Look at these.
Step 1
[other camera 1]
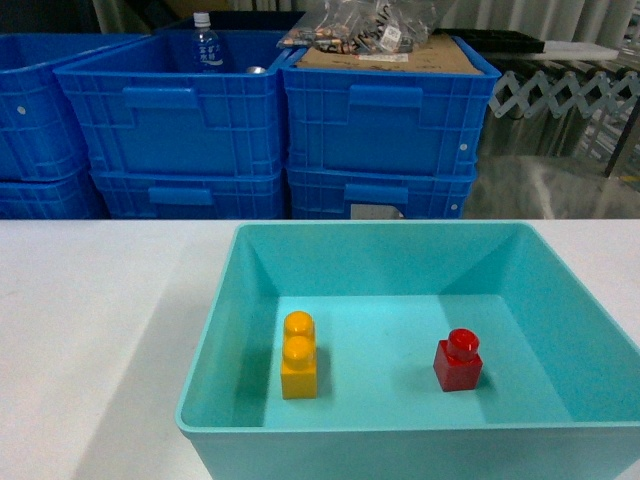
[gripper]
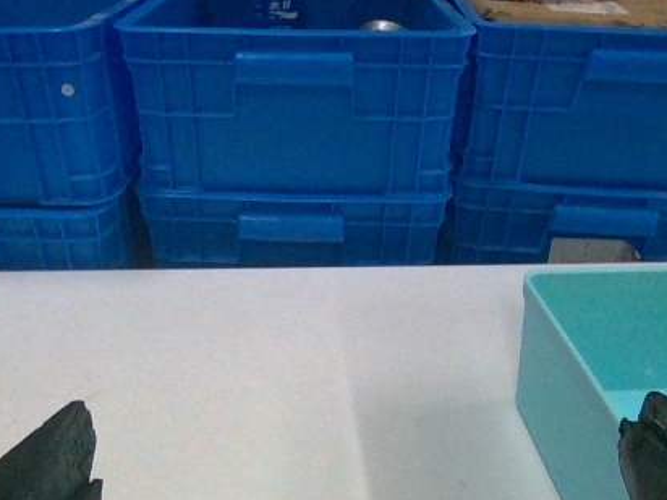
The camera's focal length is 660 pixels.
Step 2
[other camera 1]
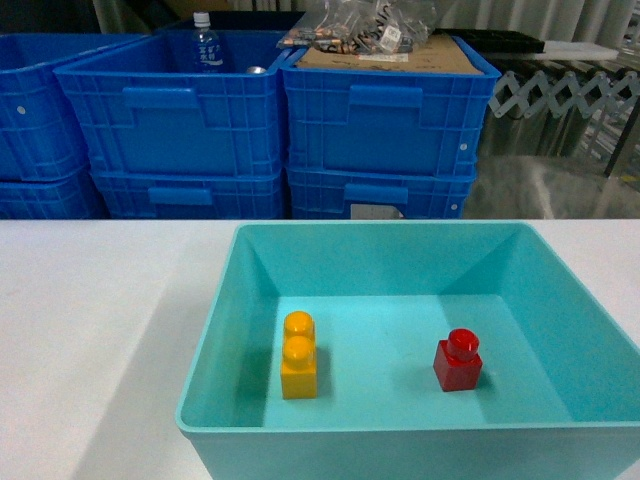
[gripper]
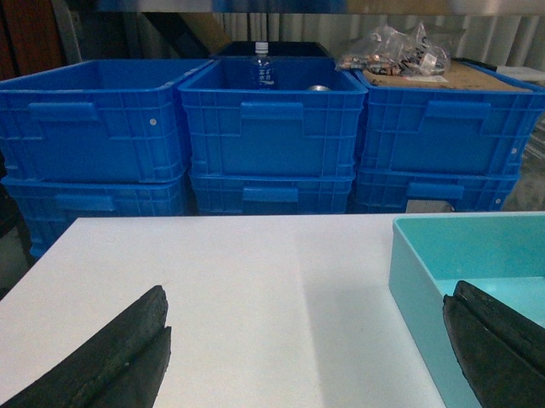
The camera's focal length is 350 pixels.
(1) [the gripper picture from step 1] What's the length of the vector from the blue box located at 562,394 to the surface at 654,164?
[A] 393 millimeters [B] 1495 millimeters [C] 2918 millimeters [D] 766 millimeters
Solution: [A] 393 millimeters
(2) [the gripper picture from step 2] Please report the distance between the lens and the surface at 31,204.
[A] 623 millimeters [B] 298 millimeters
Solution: [A] 623 millimeters
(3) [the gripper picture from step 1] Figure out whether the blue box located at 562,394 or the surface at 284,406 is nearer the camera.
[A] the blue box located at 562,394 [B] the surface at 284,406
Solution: [A] the blue box located at 562,394
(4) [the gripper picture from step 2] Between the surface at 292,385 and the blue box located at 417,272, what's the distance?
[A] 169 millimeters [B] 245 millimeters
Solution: [A] 169 millimeters
